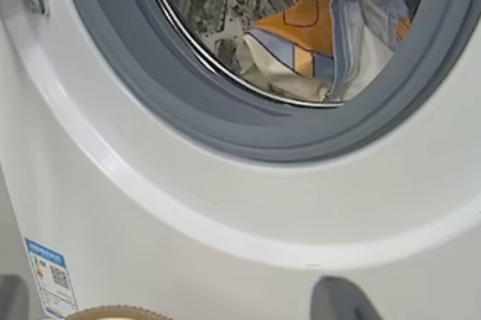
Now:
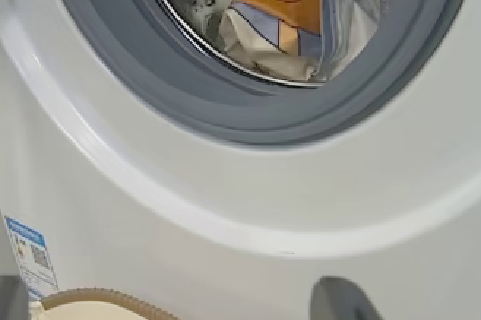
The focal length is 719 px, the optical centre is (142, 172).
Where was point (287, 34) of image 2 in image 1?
[302, 57]
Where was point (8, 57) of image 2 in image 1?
[32, 85]
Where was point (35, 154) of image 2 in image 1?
[58, 176]
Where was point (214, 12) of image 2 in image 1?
[225, 38]
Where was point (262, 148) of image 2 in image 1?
[281, 165]
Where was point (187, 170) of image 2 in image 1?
[209, 188]
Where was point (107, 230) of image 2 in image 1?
[129, 248]
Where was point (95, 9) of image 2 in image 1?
[119, 36]
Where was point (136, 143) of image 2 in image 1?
[158, 164]
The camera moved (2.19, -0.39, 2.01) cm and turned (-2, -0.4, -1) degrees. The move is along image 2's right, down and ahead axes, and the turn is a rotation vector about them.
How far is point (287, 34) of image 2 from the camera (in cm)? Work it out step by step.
Match in image 1: (302, 57)
Lens distortion: small
Without the rotation = (302, 57) rotated by (2, 0.4, 1) degrees = (311, 34)
Parallax in x = 311 - 287 = 24 px
Pixels from centre = 311 - 142 = 169 px
Depth = (focal length * move right - pixels from centre * move ahead) / parallax = (719 * 2.19 - 169 * 2.01) / 24 = (1574.61 - 339.69) / 24 = 1234.92 / 24 = 51.5 cm
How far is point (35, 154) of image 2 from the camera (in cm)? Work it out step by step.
Match in image 1: (58, 176)
Lens distortion: small
Without the rotation = (58, 176) rotated by (2, 0.4, 1) degrees = (63, 149)
Parallax in x = 63 - 35 = 28 px
Pixels from centre = 63 - 142 = -79 px
Depth = (focal length * move right - pixels from centre * move ahead) / parallax = (719 * 2.19 - (-79) * 2.01) / 28 = (1574.61 - (-158.79)) / 28 = 1733.4 / 28 = 61.9 cm
